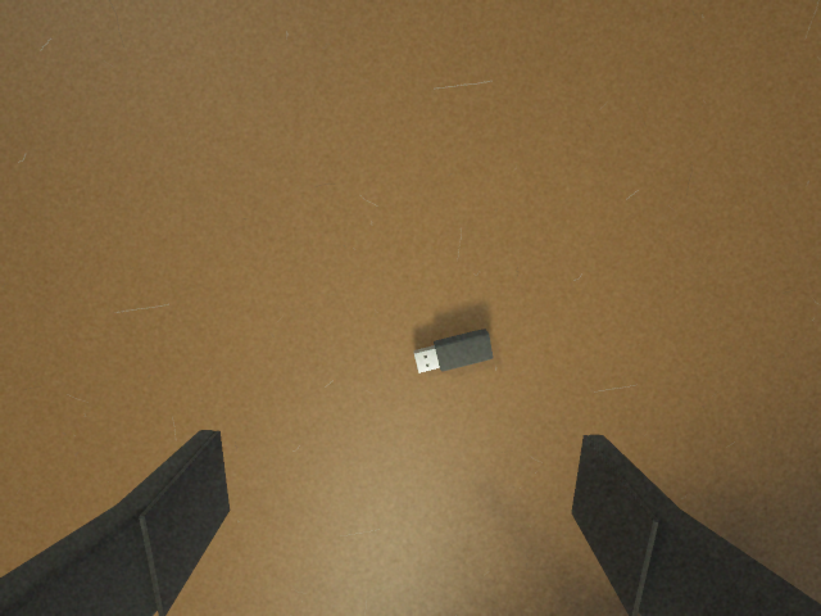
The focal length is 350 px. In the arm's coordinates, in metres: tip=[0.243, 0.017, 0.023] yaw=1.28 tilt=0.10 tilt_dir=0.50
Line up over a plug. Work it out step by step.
Plug: pixel (456, 352)
Going straight down, the gripper lands at: (391, 325)
Error right in the image ≈ 0.034 m
Error up in the image ≈ -0.013 m
Image right, in the arm's axes = (cos(yaw), sin(yaw)) = (cos(1.28), sin(1.28)) = (0.287, 0.958)
Image up, in the arm's axes = (-sin(yaw), cos(yaw)) = (-0.958, 0.287)
Move = error right × image right + error up × image up = 0.034 × (0.287, 0.958) + (-0.013) × (-0.958, 0.287) = (0.022, 0.029) m
Goal = tip + move = (0.243, 0.017) + (0.022, 0.029) = (0.265, 0.046) m
Length of the move = √(0.022² + 0.029²) = 0.036 m
Lined up before moving (within 0.02 m)? 0.036 ≥ 0.02, so no
